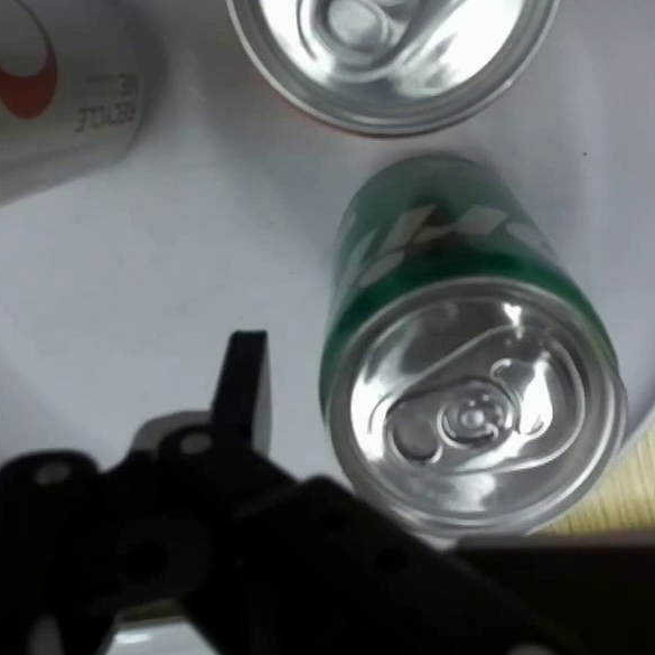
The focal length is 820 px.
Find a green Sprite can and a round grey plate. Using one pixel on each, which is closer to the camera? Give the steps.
Green Sprite can: pixel (470, 382), depth ≈ 14.7 cm
Round grey plate: pixel (47, 318), depth ≈ 26.2 cm
Comparison: 14.7 < 26.2
Closer: green Sprite can
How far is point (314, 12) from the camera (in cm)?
13.3
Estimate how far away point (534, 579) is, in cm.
8.8
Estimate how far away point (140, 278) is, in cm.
25.6
